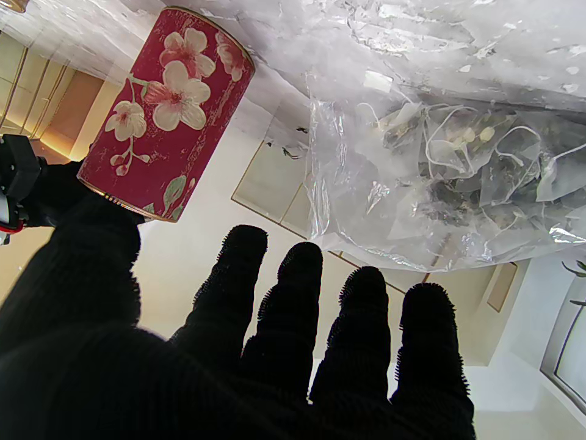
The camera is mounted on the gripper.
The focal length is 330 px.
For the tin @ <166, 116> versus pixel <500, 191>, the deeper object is the tin @ <166, 116>.
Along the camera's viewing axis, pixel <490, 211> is 22.5 centimetres out.
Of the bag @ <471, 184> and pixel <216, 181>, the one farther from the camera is pixel <216, 181>.
